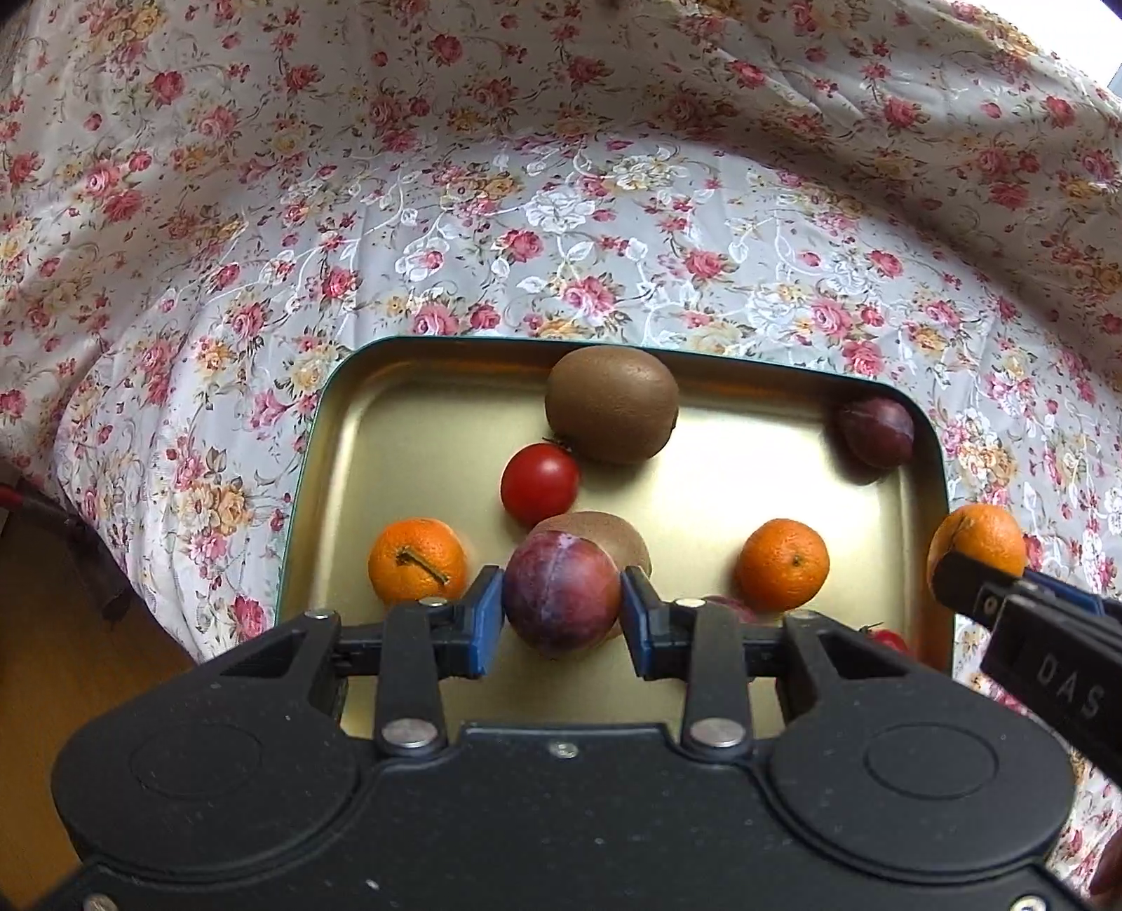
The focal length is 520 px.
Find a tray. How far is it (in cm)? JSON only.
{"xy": [418, 422], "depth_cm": 25.9}
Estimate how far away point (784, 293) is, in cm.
28.5
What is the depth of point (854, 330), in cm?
27.6
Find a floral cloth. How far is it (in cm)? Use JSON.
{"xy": [243, 191], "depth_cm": 32.6}
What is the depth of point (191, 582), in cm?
23.5
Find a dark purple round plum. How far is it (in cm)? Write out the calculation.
Position in the image: (562, 593)
Endpoints: (511, 556), (610, 629)
Span in the image = √((610 - 511)² + (629 - 556)²) = 123 px
Real span ≈ 3.5 cm
Distance from the camera = focal length · real span / span in the image = 520 · 3.5 / 123 = 14.8 cm
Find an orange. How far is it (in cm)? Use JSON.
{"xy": [785, 558], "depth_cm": 20.6}
